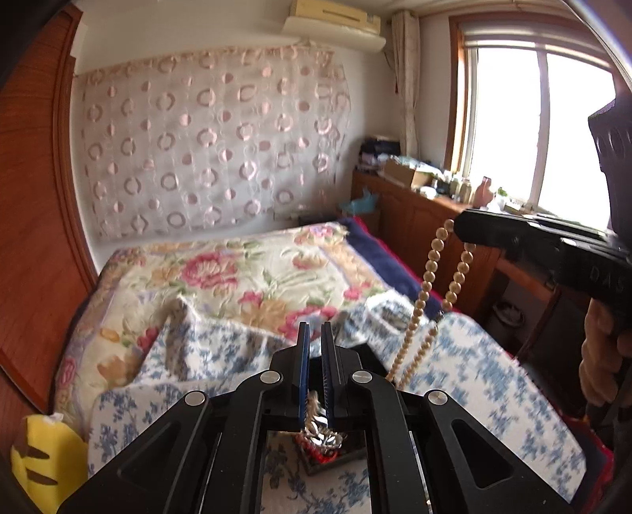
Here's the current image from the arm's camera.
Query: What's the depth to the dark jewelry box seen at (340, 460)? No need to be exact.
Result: Maybe 17 cm.
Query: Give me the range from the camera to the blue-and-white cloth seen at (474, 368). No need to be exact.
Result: Looks like 31 cm.
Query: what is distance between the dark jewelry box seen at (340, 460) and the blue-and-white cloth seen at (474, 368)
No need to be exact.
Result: Just about 28 cm.
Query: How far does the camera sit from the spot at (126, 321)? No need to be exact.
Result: It's roughly 66 cm from the lens.
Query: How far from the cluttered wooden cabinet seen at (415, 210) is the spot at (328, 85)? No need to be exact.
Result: Straight line: 126 cm.
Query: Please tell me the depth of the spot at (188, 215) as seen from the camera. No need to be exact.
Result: It's 174 cm away.
